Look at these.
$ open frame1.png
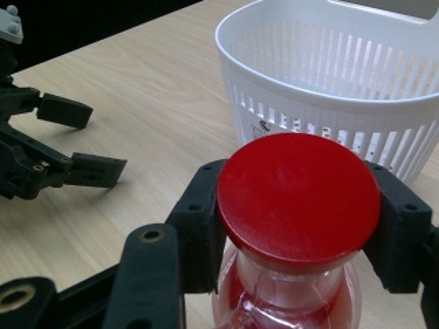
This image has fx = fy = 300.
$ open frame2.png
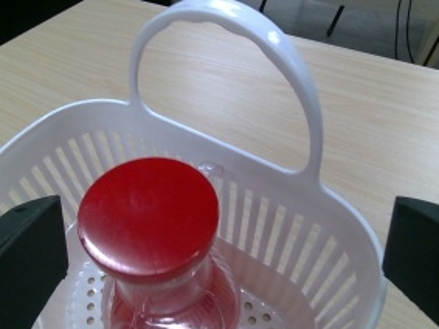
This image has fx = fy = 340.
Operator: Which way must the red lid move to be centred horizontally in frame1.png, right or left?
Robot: left
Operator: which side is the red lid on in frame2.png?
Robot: left
